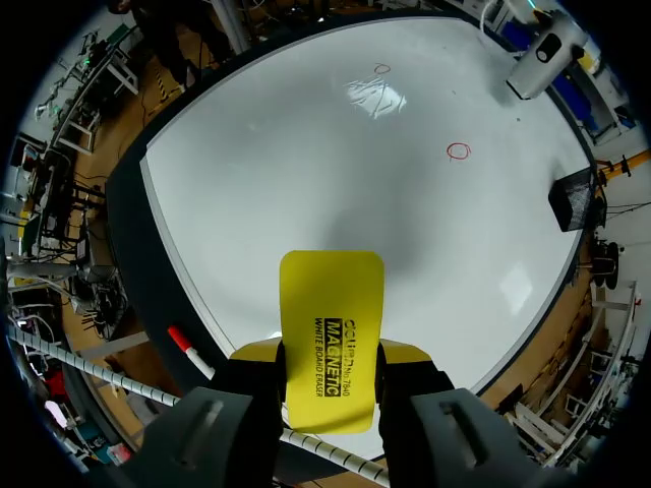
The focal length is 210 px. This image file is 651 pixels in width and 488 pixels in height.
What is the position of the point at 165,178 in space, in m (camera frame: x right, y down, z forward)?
(-0.230, -0.098, 0.220)

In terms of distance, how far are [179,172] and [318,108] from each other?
198 millimetres

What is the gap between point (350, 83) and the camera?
0.721 ft

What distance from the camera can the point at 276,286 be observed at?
20.5cm

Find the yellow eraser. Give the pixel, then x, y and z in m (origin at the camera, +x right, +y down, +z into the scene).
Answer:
(331, 325), at (0.000, 0.034, 0.091)

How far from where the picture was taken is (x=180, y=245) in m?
0.212

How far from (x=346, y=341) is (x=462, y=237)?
0.184m

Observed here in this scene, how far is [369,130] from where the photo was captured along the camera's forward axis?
214mm

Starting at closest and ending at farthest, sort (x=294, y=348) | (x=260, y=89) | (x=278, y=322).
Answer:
(x=294, y=348) < (x=278, y=322) < (x=260, y=89)

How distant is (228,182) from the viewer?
0.705 ft

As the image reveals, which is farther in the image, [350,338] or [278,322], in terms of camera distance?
[278,322]

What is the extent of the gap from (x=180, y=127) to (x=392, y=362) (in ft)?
1.229

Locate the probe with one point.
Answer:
(544, 56)

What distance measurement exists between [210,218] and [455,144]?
0.304 m

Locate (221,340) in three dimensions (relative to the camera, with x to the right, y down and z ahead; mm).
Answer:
(-123, 102, 203)

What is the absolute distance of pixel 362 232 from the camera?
20.6cm

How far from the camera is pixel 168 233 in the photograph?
0.214 meters

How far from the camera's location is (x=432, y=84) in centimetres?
21.7

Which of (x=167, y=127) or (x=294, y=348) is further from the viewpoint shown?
(x=167, y=127)
